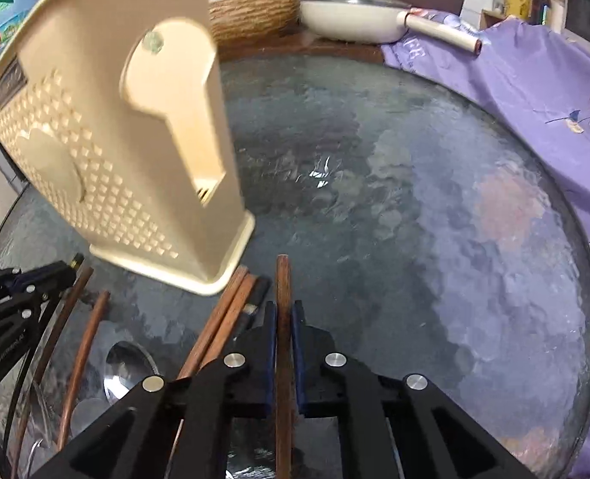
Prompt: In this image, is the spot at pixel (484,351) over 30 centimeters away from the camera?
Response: no

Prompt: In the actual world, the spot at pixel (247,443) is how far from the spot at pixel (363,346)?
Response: A straight line from the spot at pixel (247,443) to the spot at pixel (363,346) would be 7.7 centimeters long.

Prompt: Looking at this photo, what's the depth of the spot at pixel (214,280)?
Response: From the viewpoint of this photo, the spot at pixel (214,280) is 14.3 centimeters away.

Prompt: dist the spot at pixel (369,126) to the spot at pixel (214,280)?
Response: The Euclidean distance from the spot at pixel (369,126) to the spot at pixel (214,280) measures 21.4 centimeters.

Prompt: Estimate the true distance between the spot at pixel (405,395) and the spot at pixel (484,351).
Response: The spot at pixel (484,351) lies at a distance from the spot at pixel (405,395) of about 9.6 centimeters.

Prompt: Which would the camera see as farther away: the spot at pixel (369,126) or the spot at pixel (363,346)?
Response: Of the spot at pixel (369,126) and the spot at pixel (363,346), the one farther from the camera is the spot at pixel (369,126).

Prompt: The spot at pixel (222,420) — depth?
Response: In this image, the depth of the spot at pixel (222,420) is roughly 5.3 centimeters.

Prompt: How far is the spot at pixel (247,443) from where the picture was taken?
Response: The camera sees the spot at pixel (247,443) at a depth of 9.7 centimeters.

